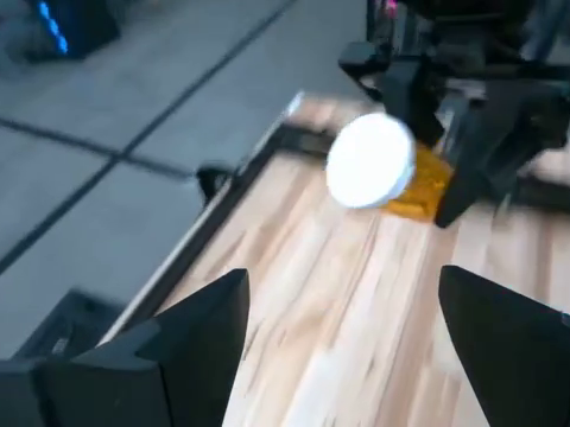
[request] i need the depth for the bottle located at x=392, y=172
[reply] 6.5 inches
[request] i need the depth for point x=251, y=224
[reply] 25.3 inches
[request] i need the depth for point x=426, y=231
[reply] 23.2 inches
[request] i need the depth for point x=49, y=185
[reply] 82.9 inches
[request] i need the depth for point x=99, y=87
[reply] 109.8 inches
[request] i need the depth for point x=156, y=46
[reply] 123.7 inches
